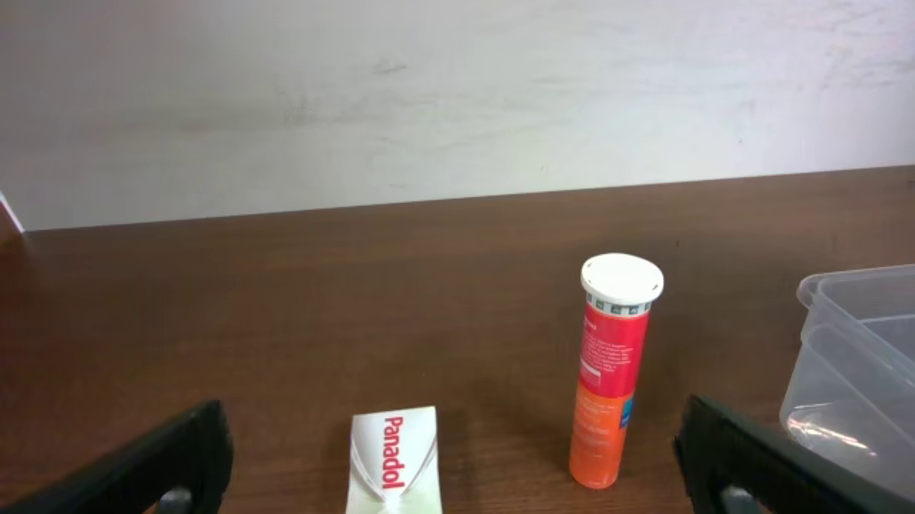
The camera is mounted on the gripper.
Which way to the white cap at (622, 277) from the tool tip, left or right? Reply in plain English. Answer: Horizontally, the white cap at (622, 277) is offset from the gripper to the right.
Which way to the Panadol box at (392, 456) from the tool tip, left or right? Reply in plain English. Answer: Horizontally, the Panadol box at (392, 456) is offset from the gripper to the left.
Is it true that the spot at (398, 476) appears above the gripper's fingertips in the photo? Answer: No.
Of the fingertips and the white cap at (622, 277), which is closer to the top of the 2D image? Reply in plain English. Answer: The white cap at (622, 277) is closer to the top edge than the fingertips.
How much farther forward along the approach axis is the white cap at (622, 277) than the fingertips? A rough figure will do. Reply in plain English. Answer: Along the gripper's pointing direction, the white cap at (622, 277) lies ahead of the fingertips by 11 cm.
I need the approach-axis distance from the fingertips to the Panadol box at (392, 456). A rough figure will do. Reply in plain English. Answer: The remaining forward travel before the fingers are even with the Panadol box at (392, 456) is 11 cm.
